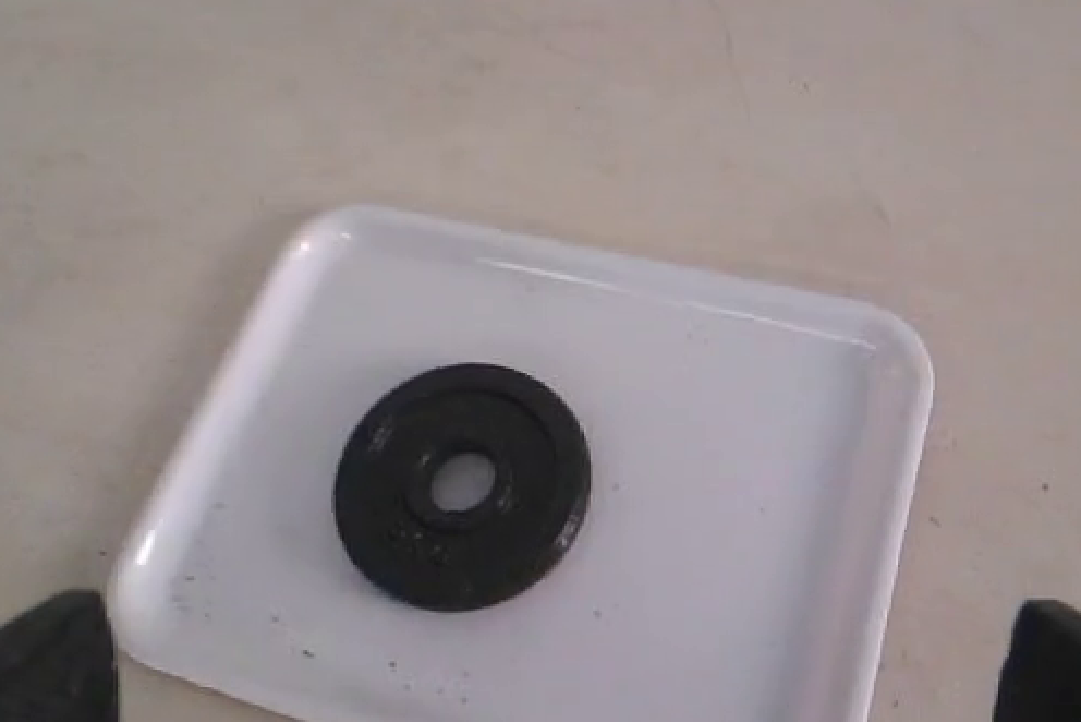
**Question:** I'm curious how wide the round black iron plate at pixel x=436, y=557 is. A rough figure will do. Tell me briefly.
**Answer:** Approximately 0.09 meters.

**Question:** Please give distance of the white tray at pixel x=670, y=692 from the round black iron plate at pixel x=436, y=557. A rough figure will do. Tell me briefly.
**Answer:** 0.09 meters

